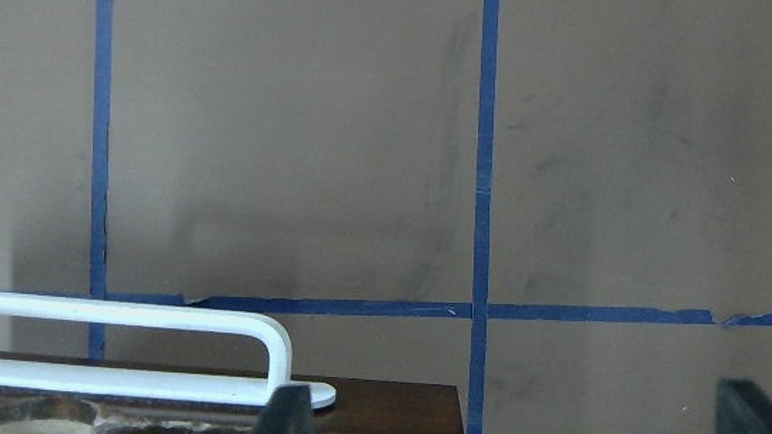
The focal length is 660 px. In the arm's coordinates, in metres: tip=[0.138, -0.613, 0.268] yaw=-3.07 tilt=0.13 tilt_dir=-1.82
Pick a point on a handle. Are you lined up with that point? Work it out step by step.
Handle: pixel (33, 374)
Where the gripper would land: (465, 253)
Error right in the picture ≈ -0.182 m
Error up in the picture ≈ -0.024 m
Picture right, in the arm's axes = (cos(yaw), sin(yaw)) = (cos(-3.07), sin(-3.07)) = (-0.997, -0.072)
Picture up, in the arm's axes = (-sin(yaw), cos(yaw)) = (0.072, -0.997)
Move = error right × picture right + error up × picture up = -0.182 × (-0.997, -0.072) + (-0.024) × (0.072, -0.997) = (0.180, 0.037) m
Goal = tip + move = (0.138, -0.613) + (0.180, 0.037) = (0.318, -0.576) m
Distance to move = √(0.180² + 0.037²) = 0.184 m
Lined up (within 0.02 m)? 0.184 ≥ 0.02, so no
